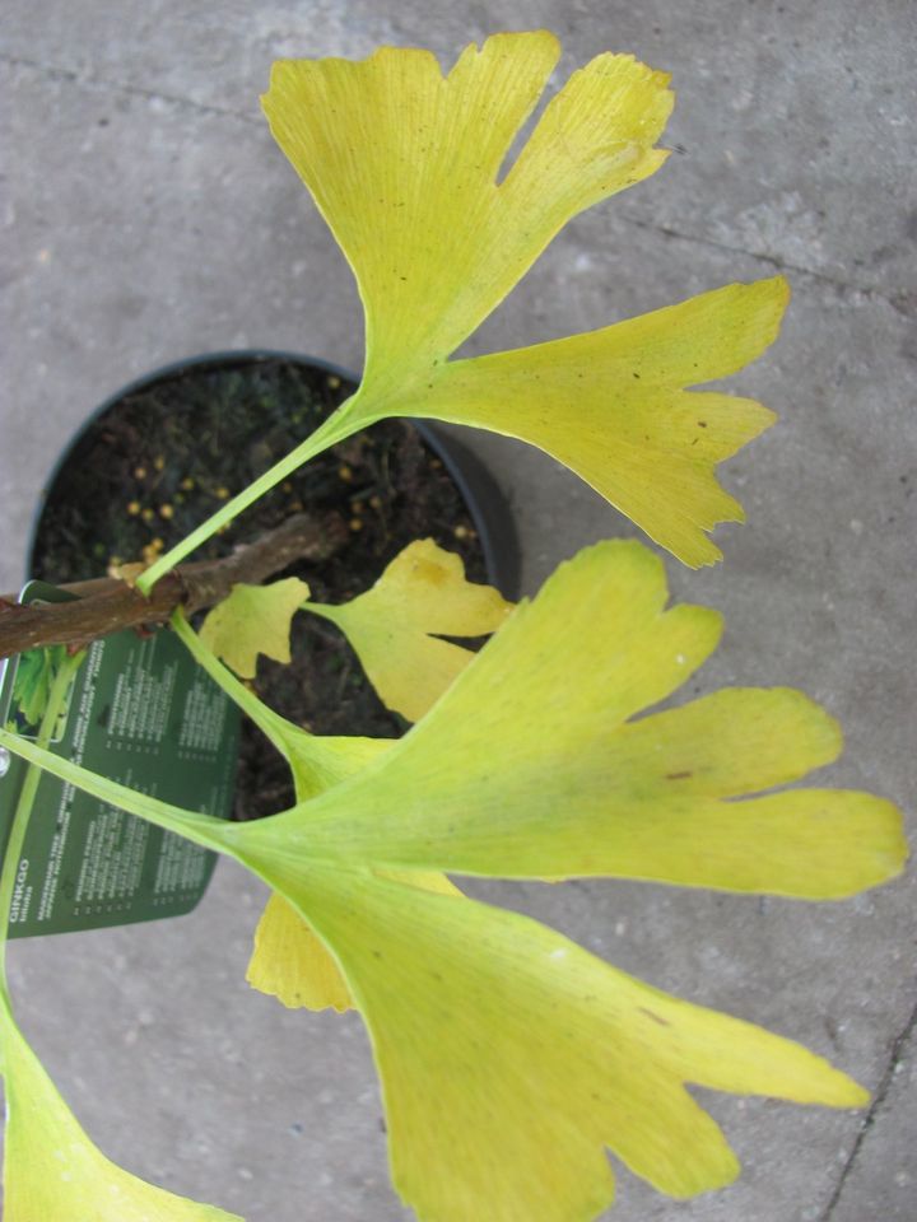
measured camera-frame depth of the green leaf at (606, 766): 0.19 meters
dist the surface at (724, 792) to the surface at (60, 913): 0.11 meters
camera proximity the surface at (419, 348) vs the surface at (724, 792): the surface at (724, 792)
